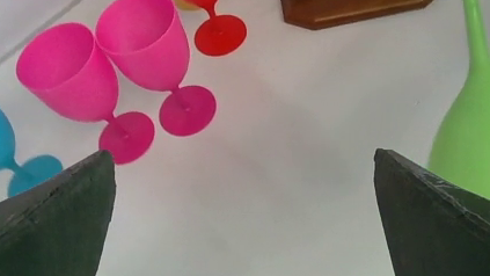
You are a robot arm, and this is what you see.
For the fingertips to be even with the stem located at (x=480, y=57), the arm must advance 0.09 meters.
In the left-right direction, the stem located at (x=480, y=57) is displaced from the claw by 0.13 meters right.
